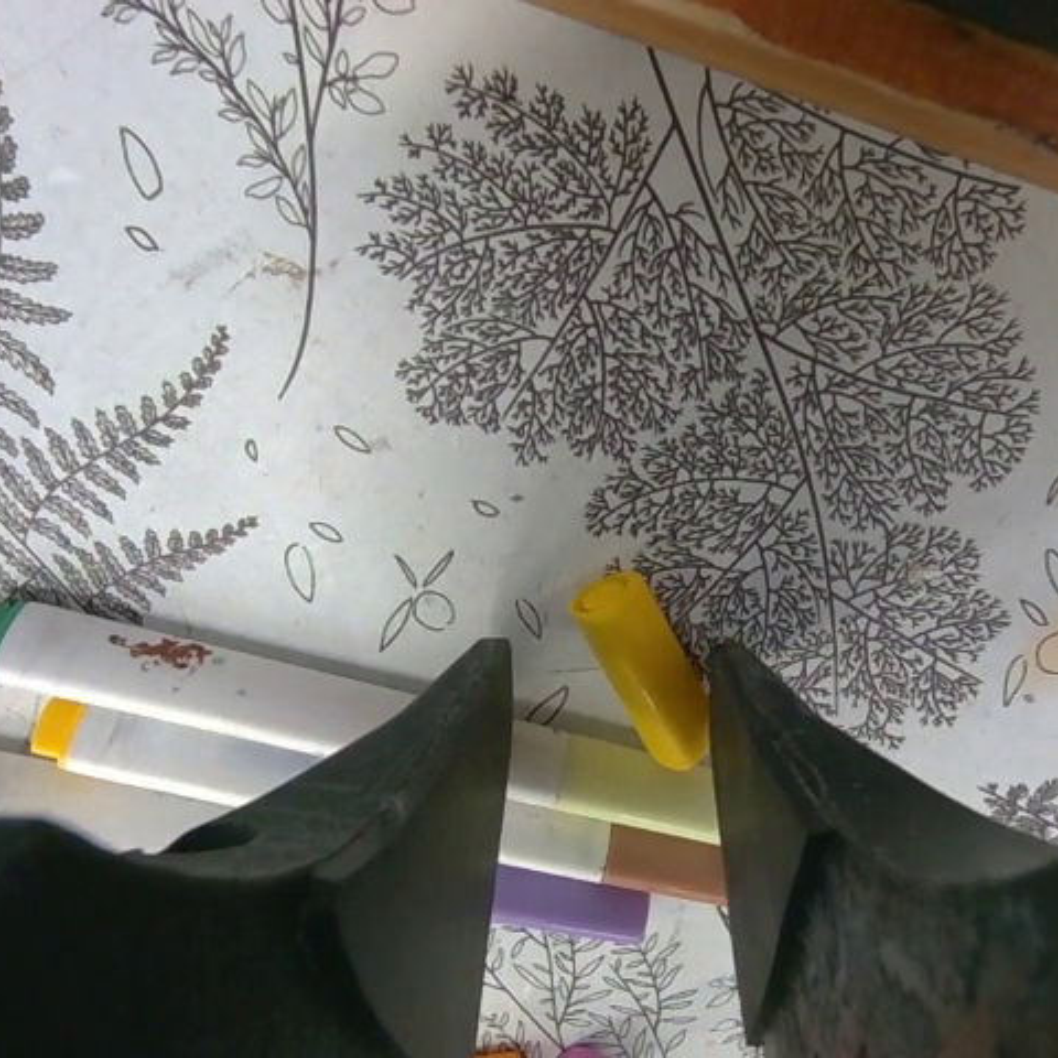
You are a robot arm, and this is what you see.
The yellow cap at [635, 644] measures 0.5 inches across.
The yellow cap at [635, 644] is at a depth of 5.7 inches.
